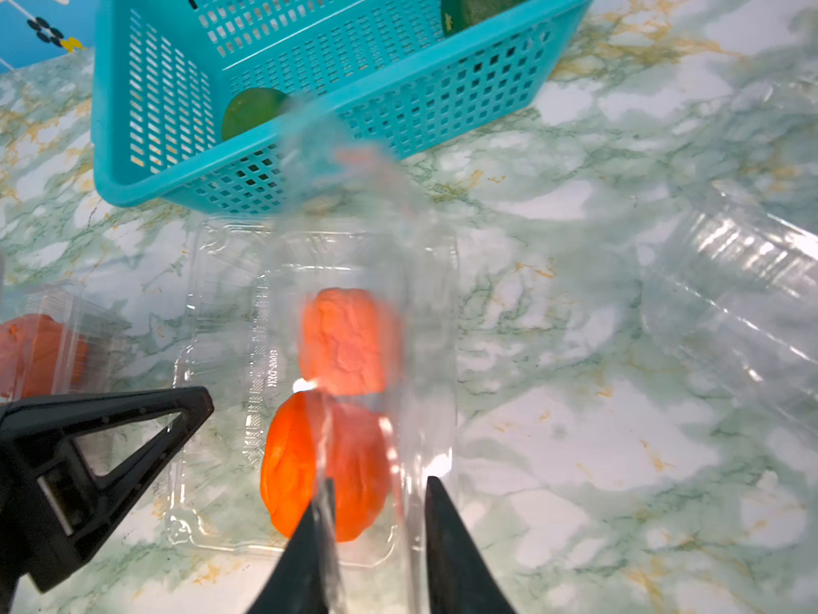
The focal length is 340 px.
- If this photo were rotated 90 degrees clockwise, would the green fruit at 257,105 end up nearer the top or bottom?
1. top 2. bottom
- 1
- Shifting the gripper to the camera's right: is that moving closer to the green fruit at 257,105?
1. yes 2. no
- 2
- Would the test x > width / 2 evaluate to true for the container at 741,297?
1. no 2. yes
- 2
